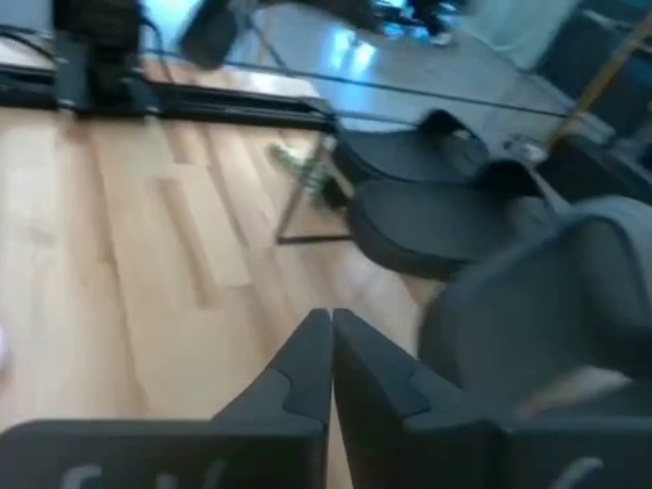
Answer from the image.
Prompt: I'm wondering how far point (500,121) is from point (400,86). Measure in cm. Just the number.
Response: 85.7

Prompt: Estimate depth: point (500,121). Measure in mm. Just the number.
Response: 3596

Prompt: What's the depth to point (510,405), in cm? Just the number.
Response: 26.3

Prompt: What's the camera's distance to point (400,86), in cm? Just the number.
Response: 348.3

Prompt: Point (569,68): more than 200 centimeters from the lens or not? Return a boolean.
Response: true

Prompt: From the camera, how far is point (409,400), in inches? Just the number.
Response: 2.5

